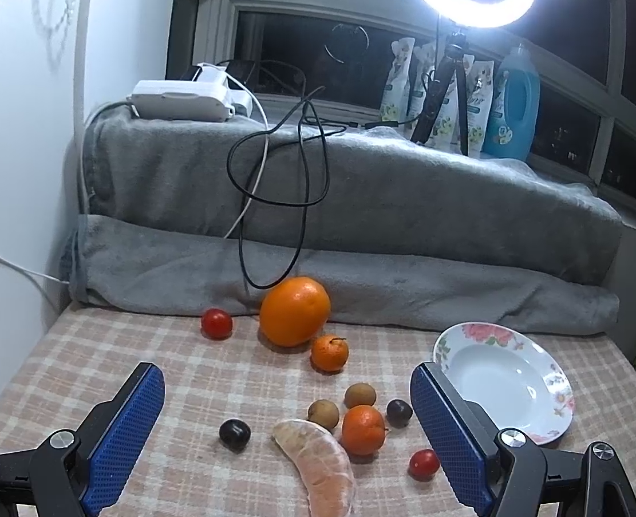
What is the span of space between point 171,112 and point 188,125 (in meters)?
0.046

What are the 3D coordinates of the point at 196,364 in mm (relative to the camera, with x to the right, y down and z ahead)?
(-116, 102, 314)

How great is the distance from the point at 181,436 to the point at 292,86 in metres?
1.089

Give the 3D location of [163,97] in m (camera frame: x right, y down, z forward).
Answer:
(-0.181, -0.195, 0.362)

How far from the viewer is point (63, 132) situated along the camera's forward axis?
1.028ft

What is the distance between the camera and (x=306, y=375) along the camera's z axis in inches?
12.95

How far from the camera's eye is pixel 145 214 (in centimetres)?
39.2

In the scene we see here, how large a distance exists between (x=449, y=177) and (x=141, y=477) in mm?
434

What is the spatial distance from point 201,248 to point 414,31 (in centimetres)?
102.1

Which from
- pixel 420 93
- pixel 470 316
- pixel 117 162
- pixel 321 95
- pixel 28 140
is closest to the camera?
pixel 28 140

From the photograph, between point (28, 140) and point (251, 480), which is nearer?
point (251, 480)

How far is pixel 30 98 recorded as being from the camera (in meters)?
0.235

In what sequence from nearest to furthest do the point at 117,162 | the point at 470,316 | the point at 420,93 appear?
the point at 117,162
the point at 470,316
the point at 420,93

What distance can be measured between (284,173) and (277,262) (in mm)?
100

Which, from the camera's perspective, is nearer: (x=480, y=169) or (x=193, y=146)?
(x=193, y=146)

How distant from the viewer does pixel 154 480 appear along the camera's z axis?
0.652 ft

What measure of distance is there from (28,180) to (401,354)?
0.447m

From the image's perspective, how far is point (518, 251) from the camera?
0.449 meters

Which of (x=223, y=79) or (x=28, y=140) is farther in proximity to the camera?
(x=223, y=79)

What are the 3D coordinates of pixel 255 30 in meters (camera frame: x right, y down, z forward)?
(-0.185, -0.743, 0.961)

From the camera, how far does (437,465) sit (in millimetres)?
235

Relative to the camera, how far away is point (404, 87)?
0.713 metres

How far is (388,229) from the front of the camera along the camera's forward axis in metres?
0.424
